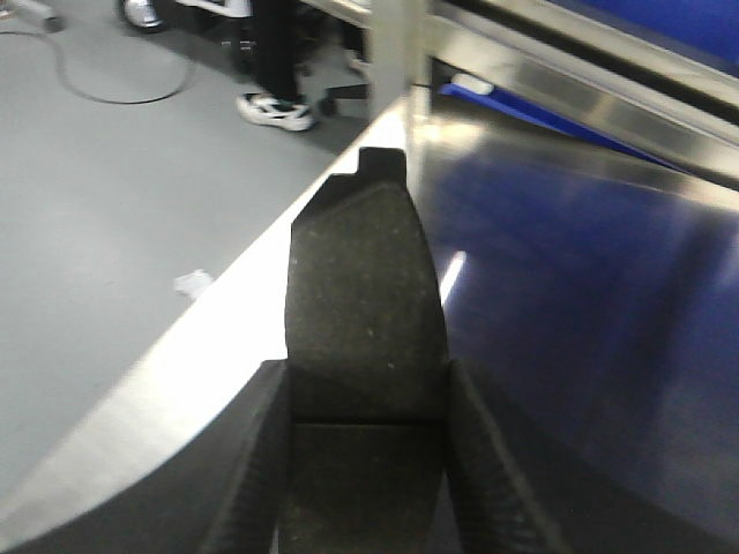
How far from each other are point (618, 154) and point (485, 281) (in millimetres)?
196

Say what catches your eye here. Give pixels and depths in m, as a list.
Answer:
- steel tabletop (554, 289): 0.412 m

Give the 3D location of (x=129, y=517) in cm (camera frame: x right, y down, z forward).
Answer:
(-2.7, 2.9, 6.5)

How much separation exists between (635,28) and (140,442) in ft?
1.702

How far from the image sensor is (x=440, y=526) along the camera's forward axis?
313mm

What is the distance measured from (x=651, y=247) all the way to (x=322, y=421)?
391 mm

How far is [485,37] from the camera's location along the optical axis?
1.760ft

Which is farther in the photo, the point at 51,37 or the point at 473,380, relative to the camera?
the point at 51,37

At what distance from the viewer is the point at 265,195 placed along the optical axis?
1701mm

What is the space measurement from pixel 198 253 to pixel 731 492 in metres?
1.408

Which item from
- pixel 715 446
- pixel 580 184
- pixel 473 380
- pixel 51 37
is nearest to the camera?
pixel 473 380

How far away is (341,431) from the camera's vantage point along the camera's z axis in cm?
12.1

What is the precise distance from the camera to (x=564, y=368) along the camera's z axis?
37.0 centimetres

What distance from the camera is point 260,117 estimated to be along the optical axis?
1.904 meters

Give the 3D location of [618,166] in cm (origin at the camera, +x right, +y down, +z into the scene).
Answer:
(21.7, -8.1, 49.8)

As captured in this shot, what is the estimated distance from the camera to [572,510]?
0.221 ft

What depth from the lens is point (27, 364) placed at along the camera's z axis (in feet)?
4.390

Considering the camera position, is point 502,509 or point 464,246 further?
point 464,246
